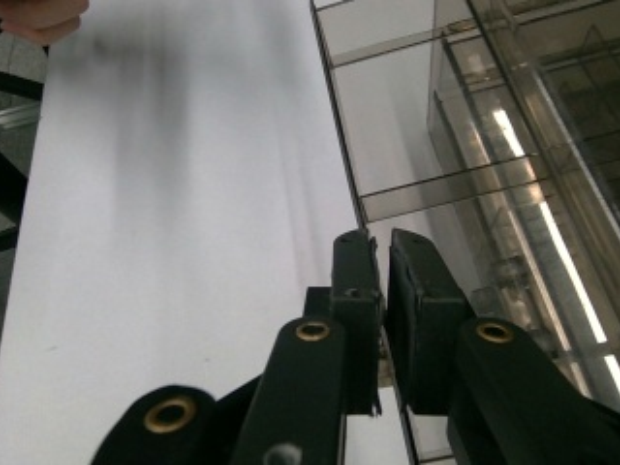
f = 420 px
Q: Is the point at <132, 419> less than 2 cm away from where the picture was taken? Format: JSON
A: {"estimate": false}
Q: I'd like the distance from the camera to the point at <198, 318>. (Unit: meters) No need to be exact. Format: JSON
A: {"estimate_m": 0.22}
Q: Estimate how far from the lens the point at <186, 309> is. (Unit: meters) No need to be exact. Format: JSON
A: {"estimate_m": 0.22}
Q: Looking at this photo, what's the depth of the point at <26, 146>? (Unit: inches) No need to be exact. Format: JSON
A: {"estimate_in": 48}
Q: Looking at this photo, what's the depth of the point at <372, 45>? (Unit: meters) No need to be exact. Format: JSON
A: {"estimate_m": 0.27}
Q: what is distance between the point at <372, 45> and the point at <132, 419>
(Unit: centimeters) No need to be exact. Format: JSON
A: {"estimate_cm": 27}
